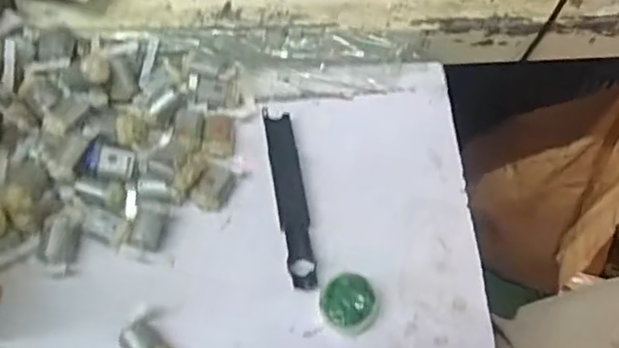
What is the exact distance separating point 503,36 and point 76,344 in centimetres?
36.2

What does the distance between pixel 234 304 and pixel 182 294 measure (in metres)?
0.03

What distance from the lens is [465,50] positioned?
47.0 cm

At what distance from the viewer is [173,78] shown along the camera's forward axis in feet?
1.37

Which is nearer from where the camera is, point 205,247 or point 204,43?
point 205,247

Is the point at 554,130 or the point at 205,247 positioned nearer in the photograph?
the point at 205,247

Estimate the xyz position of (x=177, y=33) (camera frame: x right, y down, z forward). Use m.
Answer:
(-0.092, -0.099, 0.440)

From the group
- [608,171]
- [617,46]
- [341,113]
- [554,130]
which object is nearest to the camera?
[341,113]

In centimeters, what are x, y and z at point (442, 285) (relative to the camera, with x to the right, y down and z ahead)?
(8.2, 6.8, 36.8)

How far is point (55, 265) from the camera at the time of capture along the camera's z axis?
14.32 inches

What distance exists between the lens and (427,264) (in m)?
0.38

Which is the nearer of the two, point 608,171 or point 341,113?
point 341,113

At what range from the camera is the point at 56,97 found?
0.41 meters

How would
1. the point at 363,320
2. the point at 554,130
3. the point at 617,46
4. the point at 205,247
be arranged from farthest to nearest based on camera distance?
the point at 554,130 → the point at 617,46 → the point at 205,247 → the point at 363,320

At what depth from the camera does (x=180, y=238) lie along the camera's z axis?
1.258ft

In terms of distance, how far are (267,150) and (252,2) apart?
119mm

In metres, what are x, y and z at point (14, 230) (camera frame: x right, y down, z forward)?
(-0.172, 0.033, 0.373)

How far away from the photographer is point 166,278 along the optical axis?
1.217ft

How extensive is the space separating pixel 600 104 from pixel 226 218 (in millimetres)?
592

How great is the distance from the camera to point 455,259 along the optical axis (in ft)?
1.23

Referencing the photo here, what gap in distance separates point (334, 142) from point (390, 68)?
0.07 meters

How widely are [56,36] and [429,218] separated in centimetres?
26.6

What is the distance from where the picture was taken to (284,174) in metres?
0.40
